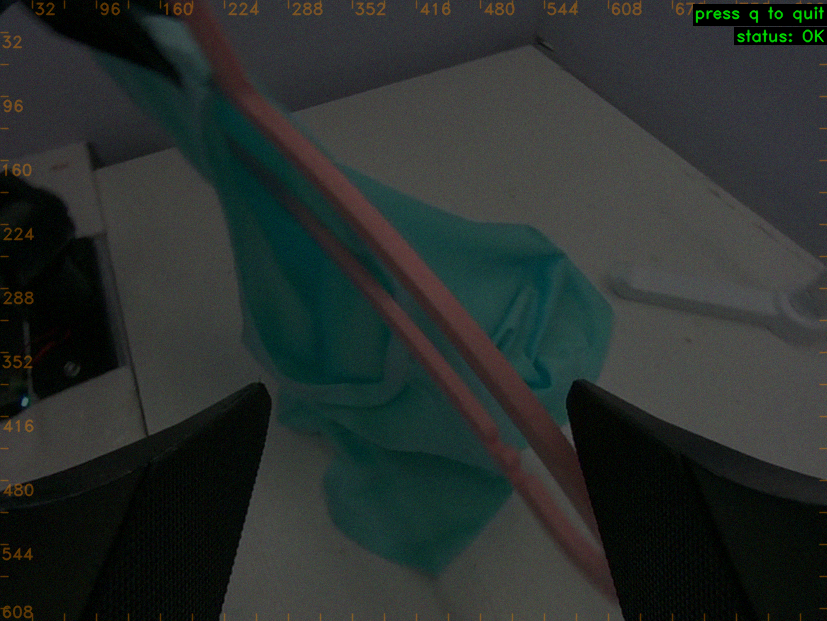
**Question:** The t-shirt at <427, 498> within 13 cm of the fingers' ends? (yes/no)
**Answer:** No.

